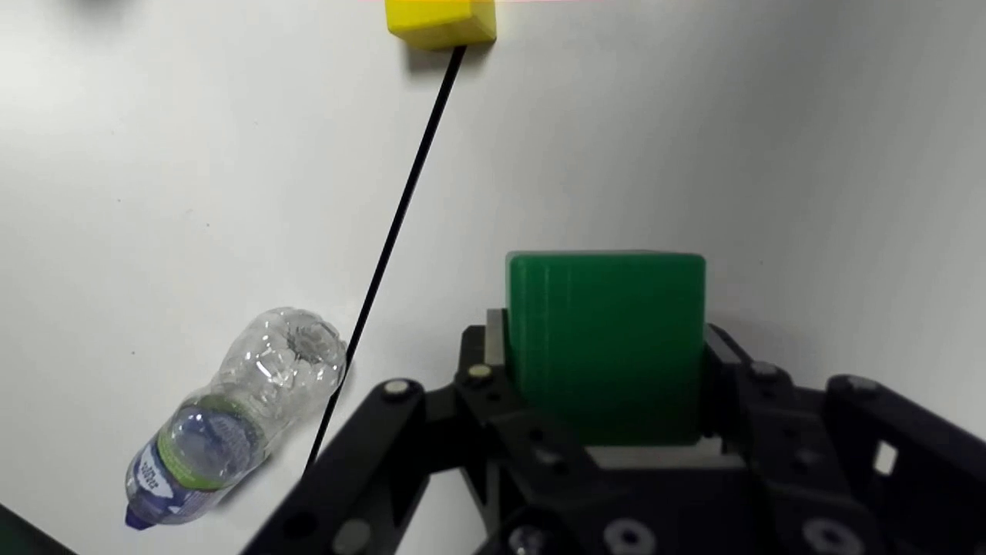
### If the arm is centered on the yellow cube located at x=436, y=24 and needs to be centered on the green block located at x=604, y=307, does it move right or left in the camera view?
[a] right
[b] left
[a]

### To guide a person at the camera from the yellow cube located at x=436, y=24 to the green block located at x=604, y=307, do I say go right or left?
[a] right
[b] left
[a]

